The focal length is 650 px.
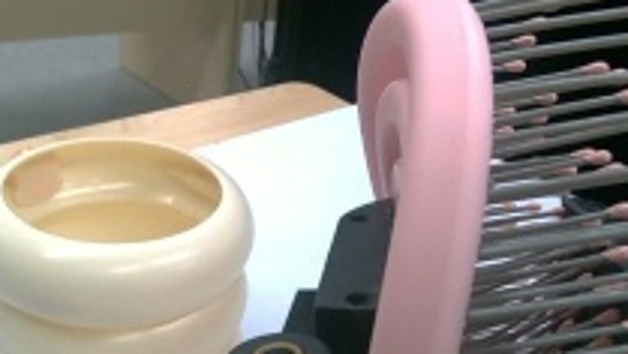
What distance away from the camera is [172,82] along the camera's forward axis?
219.3cm

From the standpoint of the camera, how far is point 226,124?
594 millimetres

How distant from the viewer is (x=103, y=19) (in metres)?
1.71

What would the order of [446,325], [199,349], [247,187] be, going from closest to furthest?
[446,325], [199,349], [247,187]

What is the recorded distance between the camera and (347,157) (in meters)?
0.53

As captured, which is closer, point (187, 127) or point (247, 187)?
point (247, 187)

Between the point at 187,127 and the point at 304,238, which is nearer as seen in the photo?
the point at 304,238

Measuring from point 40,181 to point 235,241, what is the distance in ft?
0.29

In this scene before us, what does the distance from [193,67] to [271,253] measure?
1.75 metres

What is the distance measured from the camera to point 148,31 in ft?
5.94

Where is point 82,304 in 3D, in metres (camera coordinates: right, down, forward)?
(-0.076, 0.043, 0.226)

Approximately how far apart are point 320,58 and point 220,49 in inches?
19.03

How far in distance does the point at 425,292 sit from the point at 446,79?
0.02 m

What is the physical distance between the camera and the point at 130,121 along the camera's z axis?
579 millimetres

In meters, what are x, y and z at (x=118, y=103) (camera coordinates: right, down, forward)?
(-0.589, -0.220, 2.145)

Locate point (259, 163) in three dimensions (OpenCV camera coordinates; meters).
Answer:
(-0.039, -0.009, 0.505)

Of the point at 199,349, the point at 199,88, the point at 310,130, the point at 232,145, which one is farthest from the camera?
the point at 199,88

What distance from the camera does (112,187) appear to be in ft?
1.00

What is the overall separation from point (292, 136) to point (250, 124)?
0.212 ft

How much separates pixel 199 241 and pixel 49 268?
4.9cm

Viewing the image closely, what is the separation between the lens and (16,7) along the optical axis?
1.57 meters

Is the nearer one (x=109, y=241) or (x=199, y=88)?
(x=109, y=241)

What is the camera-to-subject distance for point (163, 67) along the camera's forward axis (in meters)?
2.21
